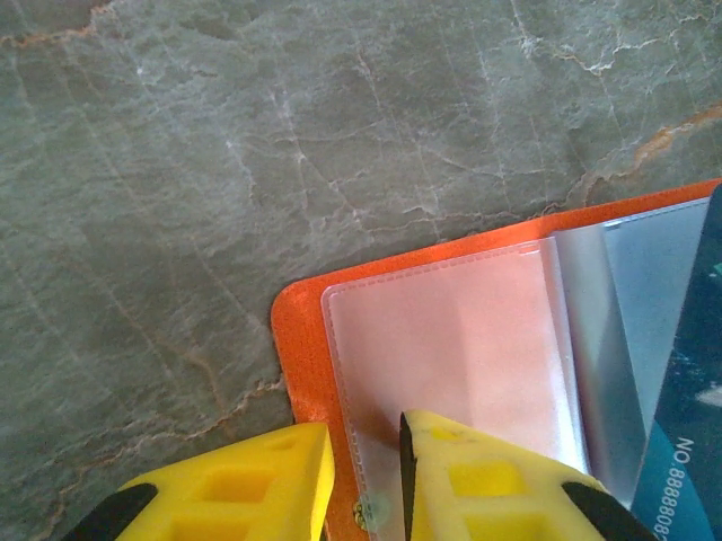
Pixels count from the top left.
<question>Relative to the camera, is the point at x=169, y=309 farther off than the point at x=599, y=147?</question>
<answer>no</answer>
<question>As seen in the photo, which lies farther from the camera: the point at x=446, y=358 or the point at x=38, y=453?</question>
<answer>the point at x=446, y=358</answer>
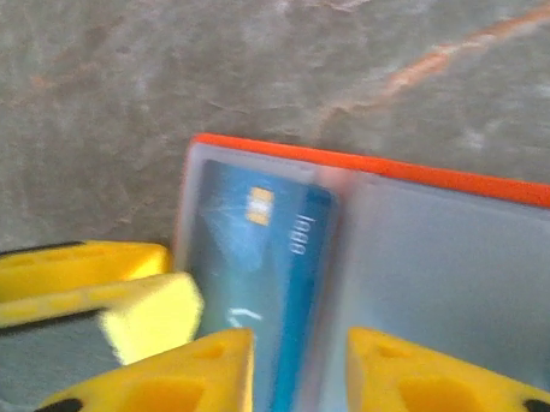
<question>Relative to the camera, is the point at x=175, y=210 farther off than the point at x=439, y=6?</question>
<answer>yes</answer>
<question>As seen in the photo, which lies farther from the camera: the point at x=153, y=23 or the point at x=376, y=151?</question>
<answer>the point at x=153, y=23</answer>
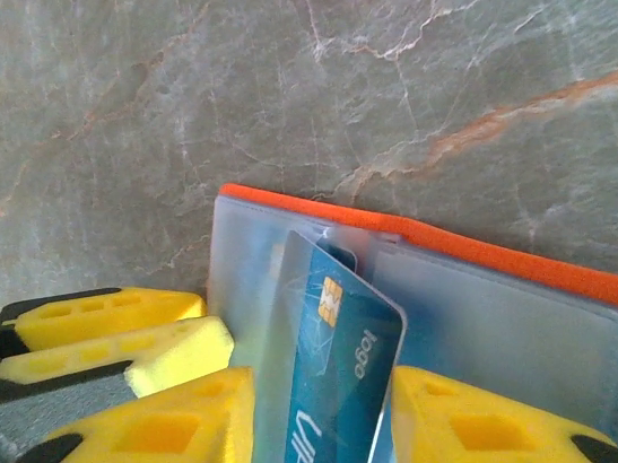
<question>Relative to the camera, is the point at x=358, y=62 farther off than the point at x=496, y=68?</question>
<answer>yes</answer>
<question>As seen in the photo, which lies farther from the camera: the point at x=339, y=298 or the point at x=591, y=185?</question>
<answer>the point at x=339, y=298</answer>
